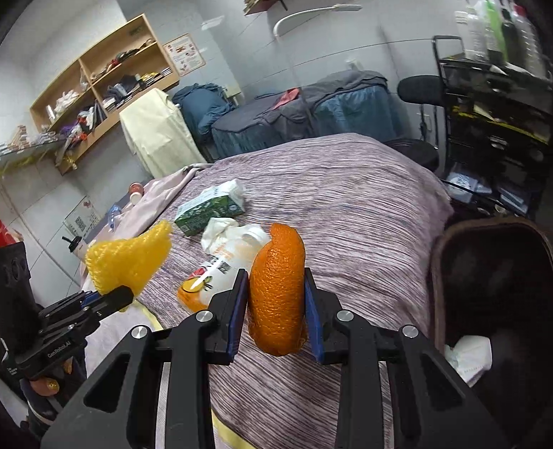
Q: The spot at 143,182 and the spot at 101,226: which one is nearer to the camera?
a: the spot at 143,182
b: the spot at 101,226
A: b
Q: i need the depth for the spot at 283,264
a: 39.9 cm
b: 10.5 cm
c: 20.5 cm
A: b
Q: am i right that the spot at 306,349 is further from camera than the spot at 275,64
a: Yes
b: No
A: b
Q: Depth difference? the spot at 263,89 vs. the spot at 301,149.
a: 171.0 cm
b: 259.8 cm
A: a
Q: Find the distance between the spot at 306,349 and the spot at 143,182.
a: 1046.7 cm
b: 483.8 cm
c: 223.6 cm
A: c
